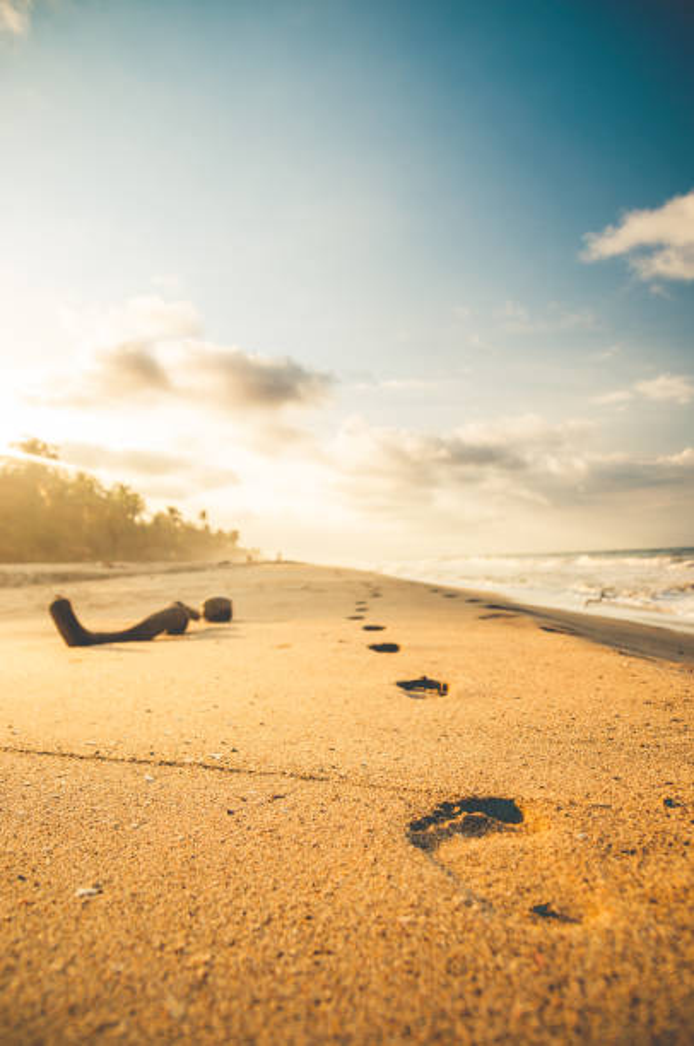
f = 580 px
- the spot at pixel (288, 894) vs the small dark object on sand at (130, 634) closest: The spot at pixel (288, 894).
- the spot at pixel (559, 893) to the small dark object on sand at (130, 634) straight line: 1442 millimetres.
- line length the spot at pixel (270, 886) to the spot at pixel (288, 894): 17 millimetres.
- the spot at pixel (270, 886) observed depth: 466 millimetres.
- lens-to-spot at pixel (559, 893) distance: 454 millimetres.
